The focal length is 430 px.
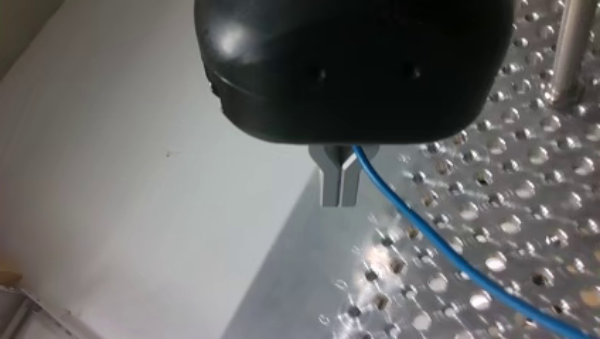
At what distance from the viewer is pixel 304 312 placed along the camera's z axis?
22.7cm

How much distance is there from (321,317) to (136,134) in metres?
0.219

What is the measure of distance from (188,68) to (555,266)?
30.0 cm

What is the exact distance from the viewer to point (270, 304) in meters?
0.236

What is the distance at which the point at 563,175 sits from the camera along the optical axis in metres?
0.211

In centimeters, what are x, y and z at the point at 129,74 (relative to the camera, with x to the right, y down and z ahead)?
(-15.8, -9.8, 39.0)

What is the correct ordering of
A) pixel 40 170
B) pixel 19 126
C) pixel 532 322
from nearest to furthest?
1. pixel 532 322
2. pixel 40 170
3. pixel 19 126

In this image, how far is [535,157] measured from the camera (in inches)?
8.66

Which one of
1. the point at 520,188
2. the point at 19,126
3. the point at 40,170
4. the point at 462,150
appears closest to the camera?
the point at 520,188

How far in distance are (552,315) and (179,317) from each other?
0.195 metres

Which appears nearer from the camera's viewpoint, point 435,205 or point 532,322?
point 532,322

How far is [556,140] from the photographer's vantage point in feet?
0.720

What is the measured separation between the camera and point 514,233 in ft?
0.678

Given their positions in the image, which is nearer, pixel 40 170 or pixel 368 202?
pixel 368 202

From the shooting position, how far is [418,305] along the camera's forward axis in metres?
0.208

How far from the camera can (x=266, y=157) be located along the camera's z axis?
0.285 metres

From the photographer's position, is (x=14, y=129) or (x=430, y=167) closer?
(x=430, y=167)

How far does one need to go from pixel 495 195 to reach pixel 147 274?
0.214m

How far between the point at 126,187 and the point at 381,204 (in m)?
0.196

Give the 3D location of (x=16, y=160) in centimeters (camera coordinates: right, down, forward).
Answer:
(-26.5, -2.1, 39.6)

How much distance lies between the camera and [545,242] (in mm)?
200

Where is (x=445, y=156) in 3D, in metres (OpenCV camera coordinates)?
(0.077, -0.015, 0.238)

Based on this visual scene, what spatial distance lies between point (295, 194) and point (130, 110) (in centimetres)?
18.6
